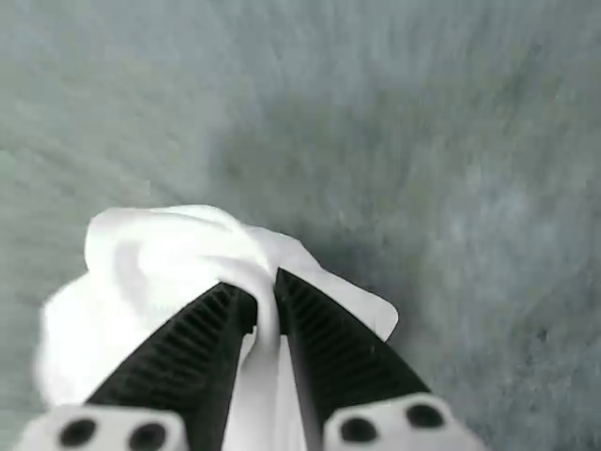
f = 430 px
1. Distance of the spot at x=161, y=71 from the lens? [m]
0.199
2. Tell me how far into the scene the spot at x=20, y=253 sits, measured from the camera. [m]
0.241
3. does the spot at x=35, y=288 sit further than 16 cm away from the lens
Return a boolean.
True
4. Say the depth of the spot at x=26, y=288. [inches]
9.8
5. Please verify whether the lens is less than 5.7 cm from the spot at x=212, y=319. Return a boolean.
False
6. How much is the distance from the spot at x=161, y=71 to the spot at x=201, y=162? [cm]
4.5
